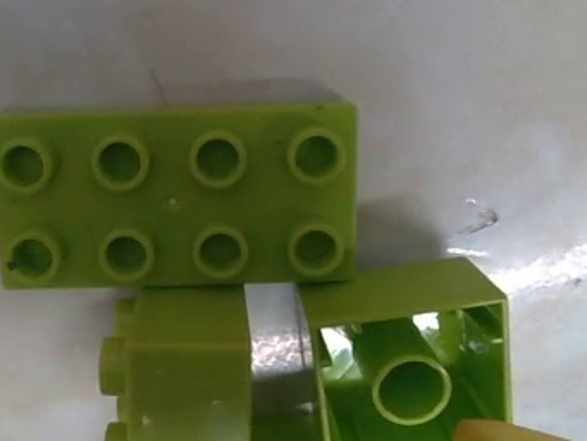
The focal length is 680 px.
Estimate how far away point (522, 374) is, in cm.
13.5
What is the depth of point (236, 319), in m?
0.110
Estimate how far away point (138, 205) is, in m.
0.116
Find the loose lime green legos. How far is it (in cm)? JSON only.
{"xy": [188, 386], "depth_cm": 10.2}
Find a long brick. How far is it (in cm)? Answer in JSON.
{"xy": [171, 197], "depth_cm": 11.5}
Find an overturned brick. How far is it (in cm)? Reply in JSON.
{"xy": [412, 378], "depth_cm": 11.5}
